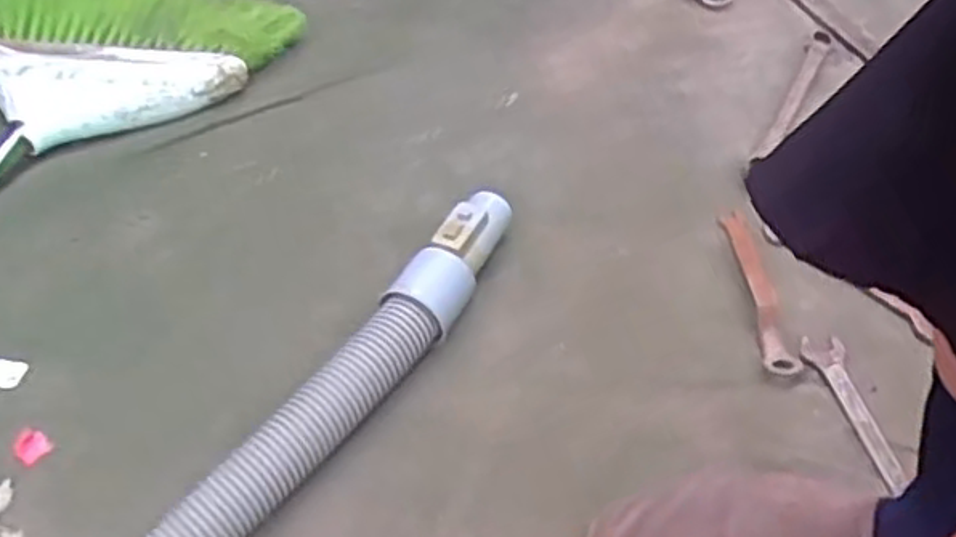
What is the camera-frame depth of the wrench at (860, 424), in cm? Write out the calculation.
Edges: (805, 336), (904, 487)
Real size across the line of sight ≈ 11.7 cm
Apparent size = √((904 - 805)² + (487 - 336)²) = 181 px
Focal length ≈ 980 px
Depth = focal length × real size / apparent size = 980 × 11.7 / 181 = 63.3 cm
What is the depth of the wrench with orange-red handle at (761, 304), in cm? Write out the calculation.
Edges: (726, 214), (787, 376)
Real size across the line of sight ≈ 12.5 cm
Apparent size = √((787 - 726)² + (376 - 214)²) = 173 px
Depth = focal length × real size / apparent size = 980 × 12.5 / 173 = 70.8 cm
